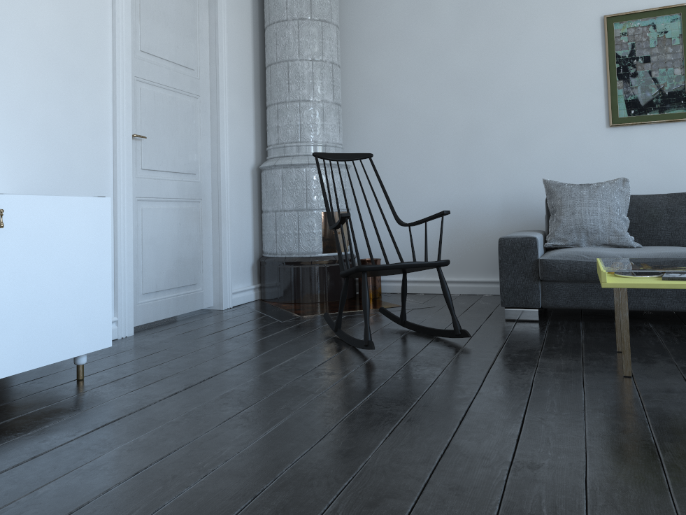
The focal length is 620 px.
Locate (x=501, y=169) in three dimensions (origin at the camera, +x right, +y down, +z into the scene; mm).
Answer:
(1207, -668, 4655)

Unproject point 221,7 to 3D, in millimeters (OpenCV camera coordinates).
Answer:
(-879, -1795, 4262)

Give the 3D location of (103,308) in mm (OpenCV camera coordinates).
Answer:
(-968, 204, 2530)

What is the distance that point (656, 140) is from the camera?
14.0 feet

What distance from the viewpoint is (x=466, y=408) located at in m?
2.04

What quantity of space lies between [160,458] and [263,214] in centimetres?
321

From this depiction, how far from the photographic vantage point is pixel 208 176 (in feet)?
14.1

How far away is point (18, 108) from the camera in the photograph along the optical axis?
276 centimetres

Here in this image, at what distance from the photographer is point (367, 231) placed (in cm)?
508

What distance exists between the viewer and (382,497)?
56.7 inches

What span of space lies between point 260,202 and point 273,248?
17.8 inches

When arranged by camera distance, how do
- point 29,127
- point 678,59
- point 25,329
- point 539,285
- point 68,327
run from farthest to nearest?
point 678,59 → point 539,285 → point 29,127 → point 68,327 → point 25,329

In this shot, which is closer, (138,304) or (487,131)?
(138,304)

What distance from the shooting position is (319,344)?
310cm

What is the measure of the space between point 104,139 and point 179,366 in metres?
1.35

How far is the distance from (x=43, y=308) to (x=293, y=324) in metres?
1.66

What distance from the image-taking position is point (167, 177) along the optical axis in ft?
12.7

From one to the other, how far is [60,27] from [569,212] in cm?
310

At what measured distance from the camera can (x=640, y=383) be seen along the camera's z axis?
2265 mm

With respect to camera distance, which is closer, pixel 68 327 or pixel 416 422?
pixel 416 422

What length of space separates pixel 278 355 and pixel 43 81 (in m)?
1.72

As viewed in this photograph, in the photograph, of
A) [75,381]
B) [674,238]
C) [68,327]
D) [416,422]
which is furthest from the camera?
[674,238]
